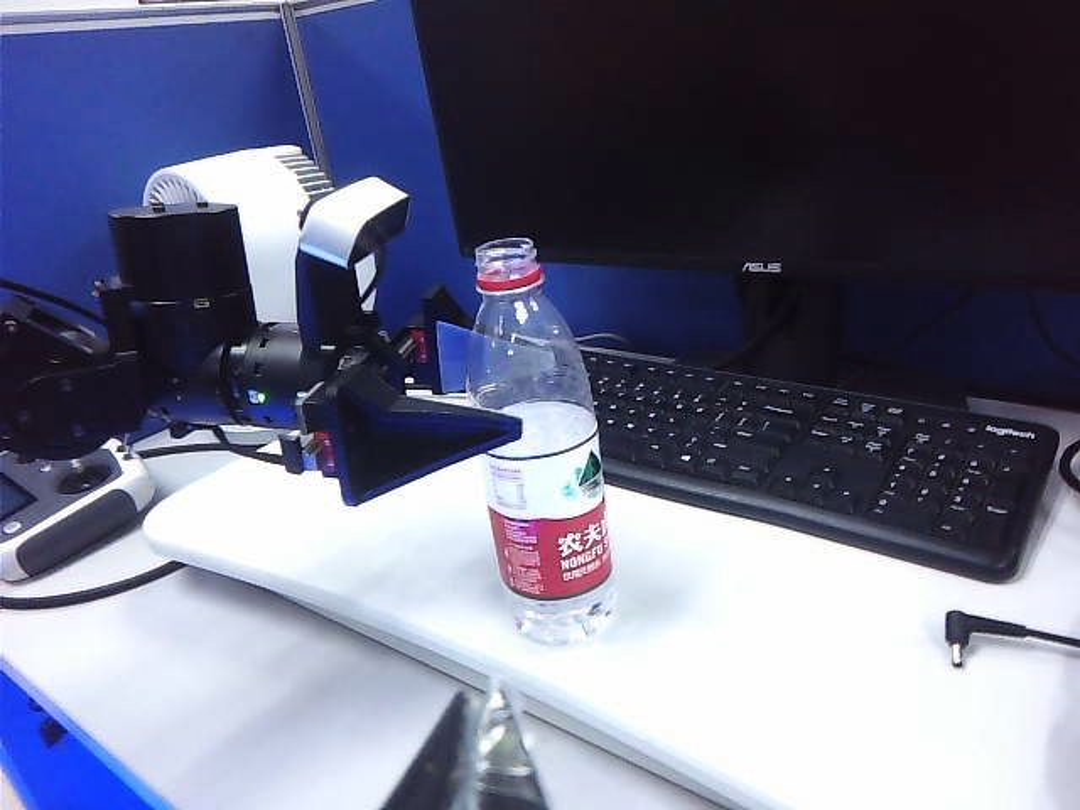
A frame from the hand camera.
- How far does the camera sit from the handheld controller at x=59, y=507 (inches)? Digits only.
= 26.4
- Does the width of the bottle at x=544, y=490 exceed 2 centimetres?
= Yes.
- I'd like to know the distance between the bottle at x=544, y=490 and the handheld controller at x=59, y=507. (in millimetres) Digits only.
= 517
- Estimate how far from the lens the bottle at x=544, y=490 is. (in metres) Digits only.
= 0.378
